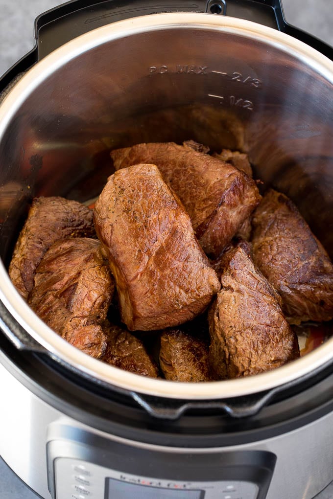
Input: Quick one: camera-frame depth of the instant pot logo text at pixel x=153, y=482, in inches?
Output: 18.2 inches
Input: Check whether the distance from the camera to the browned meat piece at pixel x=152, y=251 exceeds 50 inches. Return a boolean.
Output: false
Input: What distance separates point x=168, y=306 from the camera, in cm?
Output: 53.3 centimetres
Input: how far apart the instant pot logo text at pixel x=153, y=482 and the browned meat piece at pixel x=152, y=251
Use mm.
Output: 163 millimetres
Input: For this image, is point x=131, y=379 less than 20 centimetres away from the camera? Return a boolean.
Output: false
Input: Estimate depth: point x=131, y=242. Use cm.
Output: 53.4 centimetres
